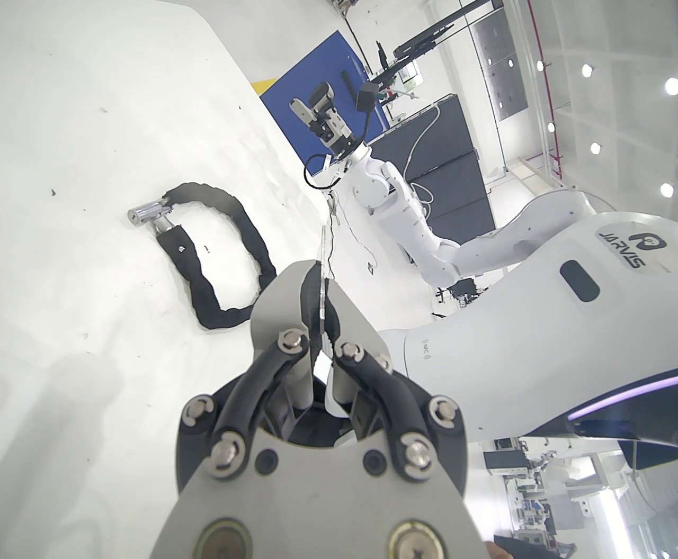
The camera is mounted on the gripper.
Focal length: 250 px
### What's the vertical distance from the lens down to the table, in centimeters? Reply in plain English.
It's 29.3 cm up.

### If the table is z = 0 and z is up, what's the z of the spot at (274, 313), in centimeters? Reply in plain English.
It's 22.2 cm up.

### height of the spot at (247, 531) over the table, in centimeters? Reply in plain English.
It's 24.2 cm up.

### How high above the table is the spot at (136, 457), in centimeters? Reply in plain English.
It's 0.0 cm up.

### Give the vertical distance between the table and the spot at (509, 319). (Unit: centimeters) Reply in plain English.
Its height is 32.6 cm.

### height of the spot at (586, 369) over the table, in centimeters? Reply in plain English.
Its height is 38.2 cm.

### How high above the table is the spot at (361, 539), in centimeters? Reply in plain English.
Its height is 26.1 cm.

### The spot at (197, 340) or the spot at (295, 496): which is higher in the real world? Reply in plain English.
The spot at (295, 496) is higher.

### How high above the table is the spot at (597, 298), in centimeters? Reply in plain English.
Its height is 42.0 cm.

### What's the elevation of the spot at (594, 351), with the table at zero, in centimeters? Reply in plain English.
Its height is 39.6 cm.

